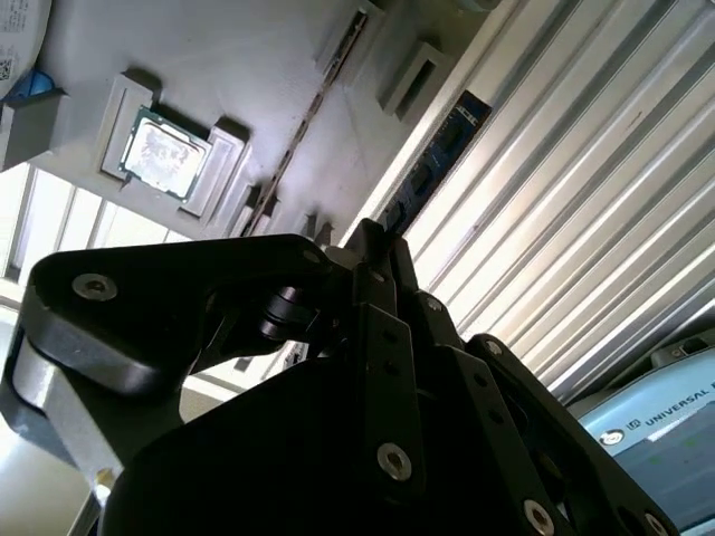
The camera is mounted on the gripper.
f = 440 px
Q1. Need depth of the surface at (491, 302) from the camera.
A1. approx. 29.9 cm

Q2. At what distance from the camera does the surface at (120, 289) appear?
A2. approx. 7.5 cm

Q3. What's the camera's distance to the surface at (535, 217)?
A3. approx. 26.7 cm

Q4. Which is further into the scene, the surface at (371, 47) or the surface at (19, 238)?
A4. the surface at (19, 238)

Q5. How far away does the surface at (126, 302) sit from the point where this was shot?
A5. approx. 7.3 cm

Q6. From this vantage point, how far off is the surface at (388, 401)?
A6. approx. 7.3 cm

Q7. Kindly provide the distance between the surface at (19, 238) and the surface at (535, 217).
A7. approx. 31.3 cm

